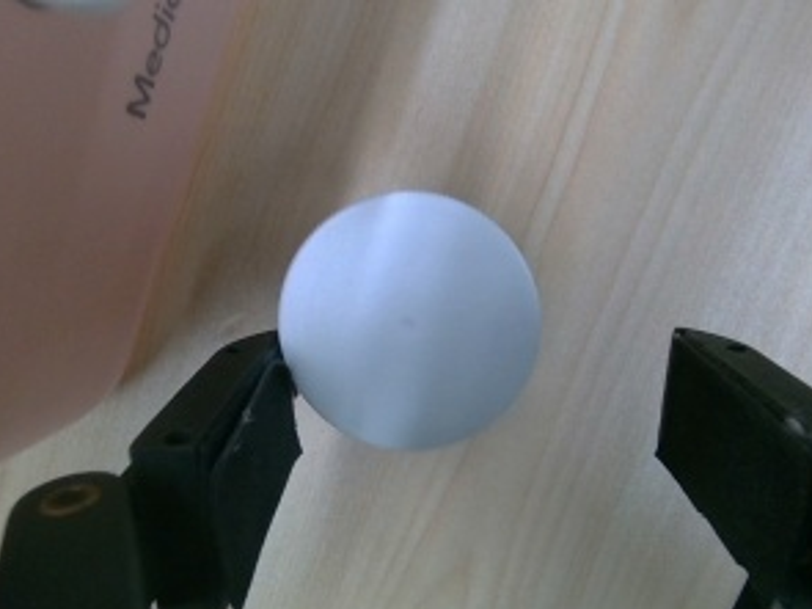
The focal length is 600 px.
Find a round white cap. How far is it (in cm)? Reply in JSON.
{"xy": [408, 315], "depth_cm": 9.2}
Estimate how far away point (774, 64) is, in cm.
13.7
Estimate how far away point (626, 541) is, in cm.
15.8
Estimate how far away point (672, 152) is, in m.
0.141
